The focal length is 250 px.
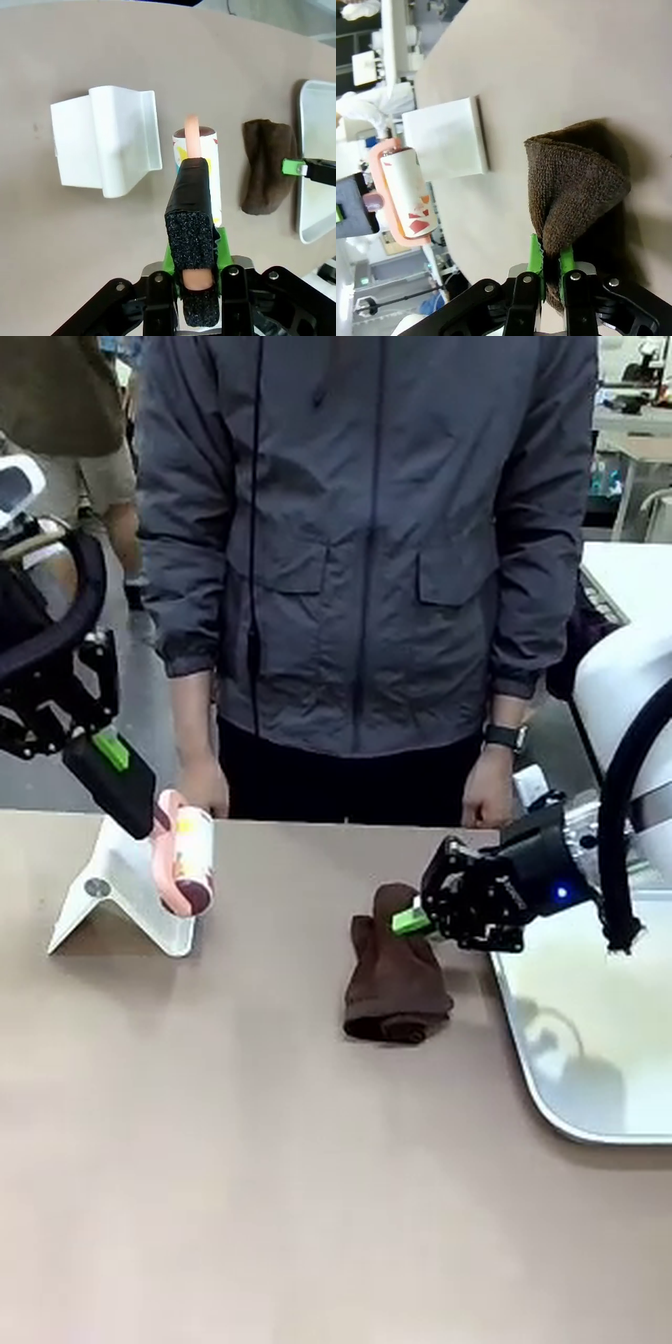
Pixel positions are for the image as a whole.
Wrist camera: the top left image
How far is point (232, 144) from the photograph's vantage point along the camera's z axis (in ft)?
1.34

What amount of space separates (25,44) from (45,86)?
6.6 centimetres

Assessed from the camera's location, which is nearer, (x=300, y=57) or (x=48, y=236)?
(x=48, y=236)

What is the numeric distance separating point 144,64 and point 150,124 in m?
0.09

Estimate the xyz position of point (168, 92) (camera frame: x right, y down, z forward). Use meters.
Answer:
(0.000, -0.108, 0.351)

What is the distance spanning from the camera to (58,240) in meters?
0.32

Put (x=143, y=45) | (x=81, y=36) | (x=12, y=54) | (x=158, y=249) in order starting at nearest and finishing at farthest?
1. (x=12, y=54)
2. (x=81, y=36)
3. (x=143, y=45)
4. (x=158, y=249)

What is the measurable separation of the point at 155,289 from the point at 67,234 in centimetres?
26.1

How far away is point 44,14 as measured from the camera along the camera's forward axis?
26.3 centimetres

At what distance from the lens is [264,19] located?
60.45 inches

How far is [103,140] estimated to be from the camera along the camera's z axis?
0.775 ft

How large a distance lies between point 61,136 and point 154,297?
0.812 ft

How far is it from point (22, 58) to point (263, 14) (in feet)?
5.99

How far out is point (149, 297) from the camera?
0.315 feet

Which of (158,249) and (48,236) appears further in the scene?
(158,249)

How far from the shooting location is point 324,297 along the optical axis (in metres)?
0.08

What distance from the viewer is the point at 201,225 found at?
103 millimetres

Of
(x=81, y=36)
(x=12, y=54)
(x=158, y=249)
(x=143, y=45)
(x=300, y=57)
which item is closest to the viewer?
(x=12, y=54)

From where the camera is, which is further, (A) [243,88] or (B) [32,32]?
(A) [243,88]

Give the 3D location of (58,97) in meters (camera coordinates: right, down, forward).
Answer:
(-0.139, -0.090, 0.292)

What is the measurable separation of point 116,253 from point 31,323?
0.20m

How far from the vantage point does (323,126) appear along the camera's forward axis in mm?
512

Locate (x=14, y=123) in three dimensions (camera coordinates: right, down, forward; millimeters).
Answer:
(-192, -57, 274)
